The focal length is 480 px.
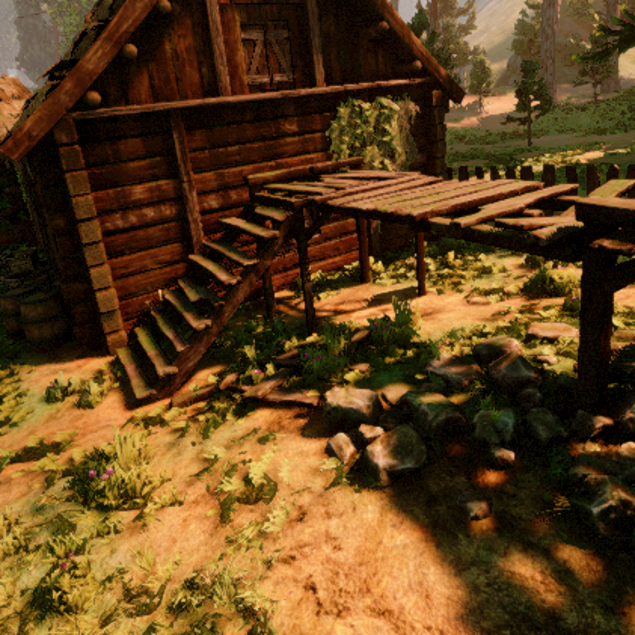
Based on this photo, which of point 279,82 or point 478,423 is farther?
point 279,82

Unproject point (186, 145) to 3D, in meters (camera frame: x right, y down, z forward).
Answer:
(-2.18, -2.88, 7.58)

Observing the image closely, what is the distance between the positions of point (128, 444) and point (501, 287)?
5872 millimetres

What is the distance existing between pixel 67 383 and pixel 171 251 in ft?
8.82

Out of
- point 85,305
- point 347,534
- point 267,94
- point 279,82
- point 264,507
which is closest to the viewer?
point 347,534

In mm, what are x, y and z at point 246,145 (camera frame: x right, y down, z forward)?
(-1282, -3124, 8298)

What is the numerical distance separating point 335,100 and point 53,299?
635 cm

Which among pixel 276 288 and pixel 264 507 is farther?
pixel 276 288

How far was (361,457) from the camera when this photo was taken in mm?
4145

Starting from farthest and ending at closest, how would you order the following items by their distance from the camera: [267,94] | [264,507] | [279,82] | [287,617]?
1. [279,82]
2. [267,94]
3. [264,507]
4. [287,617]

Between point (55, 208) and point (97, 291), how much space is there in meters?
1.40

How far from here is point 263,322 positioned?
8.09m

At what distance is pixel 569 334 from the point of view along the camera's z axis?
5.52 meters

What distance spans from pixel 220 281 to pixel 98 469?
2.66 meters

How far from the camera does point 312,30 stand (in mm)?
8599

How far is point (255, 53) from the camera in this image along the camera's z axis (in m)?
8.26

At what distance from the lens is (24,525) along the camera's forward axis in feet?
13.6

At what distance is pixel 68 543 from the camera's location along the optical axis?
3.87m

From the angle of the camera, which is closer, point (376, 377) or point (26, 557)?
point (26, 557)

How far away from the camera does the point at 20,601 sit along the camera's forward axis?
354cm

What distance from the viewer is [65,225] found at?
23.0 ft

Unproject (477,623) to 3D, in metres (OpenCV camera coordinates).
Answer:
(0.89, 1.70, 3.06)

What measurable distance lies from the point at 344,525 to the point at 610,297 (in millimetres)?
2489
